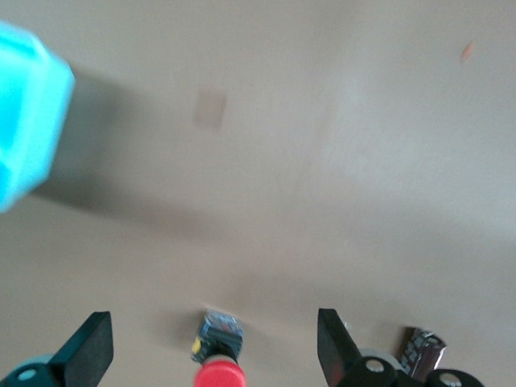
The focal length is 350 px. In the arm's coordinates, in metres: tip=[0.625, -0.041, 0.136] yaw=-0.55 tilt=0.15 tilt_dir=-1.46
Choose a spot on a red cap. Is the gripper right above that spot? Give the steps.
Red cap: pixel (220, 380)
Where the gripper would land: (211, 222)
Error right in the image ≈ 0.002 m
Error up in the image ≈ -0.097 m
Image right, in the arm's axes = (cos(yaw), sin(yaw)) = (cos(-0.55), sin(-0.55)) = (0.853, -0.523)
Image up, in the arm's axes = (-sin(yaw), cos(yaw)) = (0.523, 0.853)
Move = error right × image right + error up × image up = 0.002 × (0.853, -0.523) + (-0.097) × (0.523, 0.853) = (-0.049, -0.084) m
New position = tip + move = (0.625, -0.041) + (-0.049, -0.084) = (0.576, -0.125) m
Length of the move = √((-0.049)² + (-0.084)²) = 0.097 m
Lined up (within 0.02 m)? 0.097 ≥ 0.02, so no
